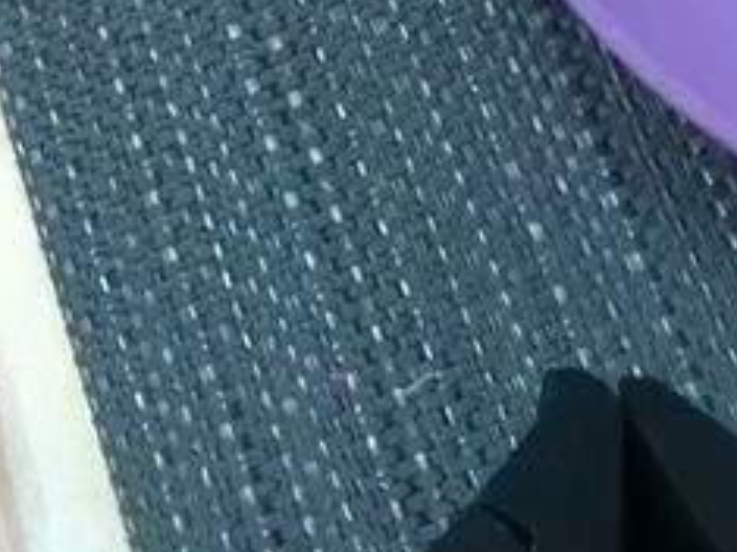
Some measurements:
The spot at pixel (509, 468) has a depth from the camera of 3.2 inches.
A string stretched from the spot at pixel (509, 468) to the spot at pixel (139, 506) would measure 4.3 inches.
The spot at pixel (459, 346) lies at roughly 6.3 inches from the camera.
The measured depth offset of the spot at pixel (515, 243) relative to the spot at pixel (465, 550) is 3.6 inches.
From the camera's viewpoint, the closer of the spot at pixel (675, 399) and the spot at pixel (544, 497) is the spot at pixel (544, 497).
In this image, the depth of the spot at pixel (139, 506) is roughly 7.0 inches.
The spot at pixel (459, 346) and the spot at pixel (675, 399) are 2.6 inches apart.
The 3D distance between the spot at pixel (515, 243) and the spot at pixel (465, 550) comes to 3.7 inches.
